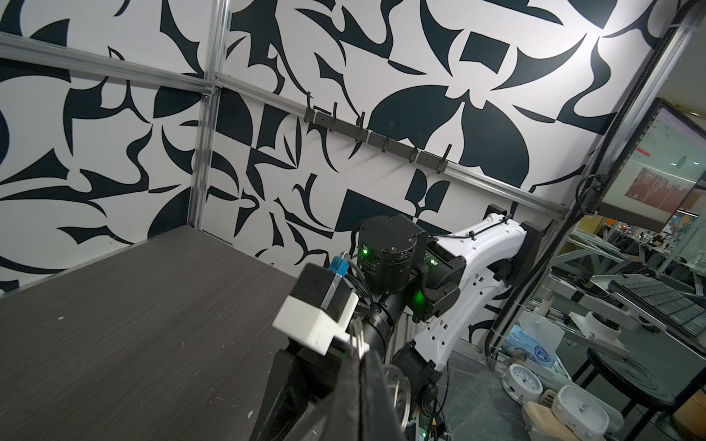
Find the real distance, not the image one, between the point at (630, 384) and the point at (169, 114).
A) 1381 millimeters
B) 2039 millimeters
B

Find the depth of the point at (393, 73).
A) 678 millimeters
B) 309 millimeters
A

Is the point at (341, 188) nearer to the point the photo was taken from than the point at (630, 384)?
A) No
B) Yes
B

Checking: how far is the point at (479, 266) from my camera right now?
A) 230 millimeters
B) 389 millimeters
B

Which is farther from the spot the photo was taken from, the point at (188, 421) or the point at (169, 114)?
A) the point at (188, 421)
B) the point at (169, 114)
B

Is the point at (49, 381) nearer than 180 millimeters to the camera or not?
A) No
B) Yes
A

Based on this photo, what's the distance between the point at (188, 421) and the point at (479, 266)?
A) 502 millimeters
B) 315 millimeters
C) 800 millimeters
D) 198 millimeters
A

